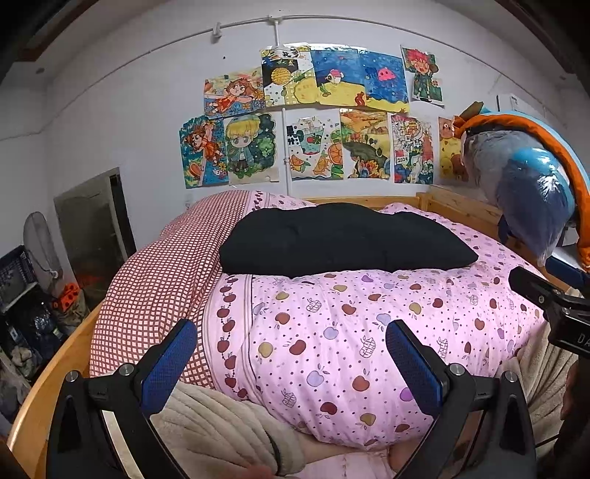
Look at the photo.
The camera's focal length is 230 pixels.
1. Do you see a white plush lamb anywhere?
No
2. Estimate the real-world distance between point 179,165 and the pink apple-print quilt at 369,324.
120 cm
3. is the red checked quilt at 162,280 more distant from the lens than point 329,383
Yes
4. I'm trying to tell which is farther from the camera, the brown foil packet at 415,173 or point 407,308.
Not in frame
